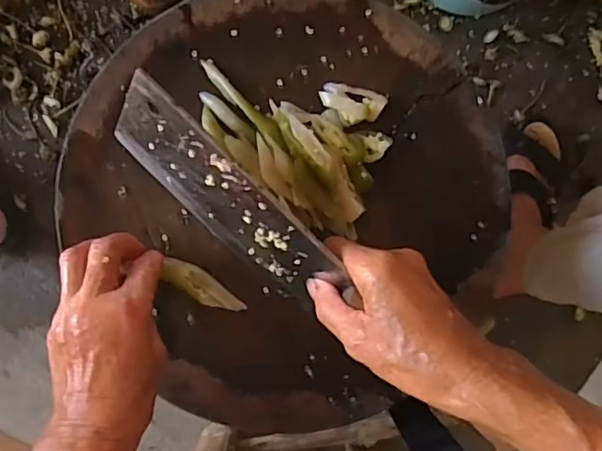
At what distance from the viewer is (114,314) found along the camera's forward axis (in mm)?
345

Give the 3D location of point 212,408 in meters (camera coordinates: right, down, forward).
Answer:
(-0.069, 0.142, 0.441)

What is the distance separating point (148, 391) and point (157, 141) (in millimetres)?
162

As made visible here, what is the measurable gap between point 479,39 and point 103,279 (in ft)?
2.031

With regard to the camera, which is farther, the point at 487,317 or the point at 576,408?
the point at 487,317

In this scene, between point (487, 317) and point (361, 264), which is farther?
point (487, 317)

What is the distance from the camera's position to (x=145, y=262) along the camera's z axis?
1.278 ft

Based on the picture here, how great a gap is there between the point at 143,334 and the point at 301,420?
15.4 cm

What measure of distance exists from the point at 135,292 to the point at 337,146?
0.181 meters

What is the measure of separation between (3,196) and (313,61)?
471 millimetres

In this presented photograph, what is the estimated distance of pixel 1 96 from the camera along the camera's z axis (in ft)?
2.317

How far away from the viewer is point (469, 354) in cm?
31.0

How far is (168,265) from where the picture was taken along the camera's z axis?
1.383 feet

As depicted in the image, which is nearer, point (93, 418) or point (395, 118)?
point (93, 418)

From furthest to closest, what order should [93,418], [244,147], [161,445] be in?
[161,445] → [244,147] → [93,418]

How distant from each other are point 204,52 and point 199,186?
0.401ft

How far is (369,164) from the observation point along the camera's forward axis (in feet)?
1.466

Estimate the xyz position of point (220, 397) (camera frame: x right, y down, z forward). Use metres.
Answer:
(-0.062, 0.134, 0.439)

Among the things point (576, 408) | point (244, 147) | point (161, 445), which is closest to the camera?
point (576, 408)

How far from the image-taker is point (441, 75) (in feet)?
1.503

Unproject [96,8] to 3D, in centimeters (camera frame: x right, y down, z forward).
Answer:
(-26.2, -27.8, 72.5)

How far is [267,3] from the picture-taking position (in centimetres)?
44.5

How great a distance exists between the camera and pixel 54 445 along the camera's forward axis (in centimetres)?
33.3
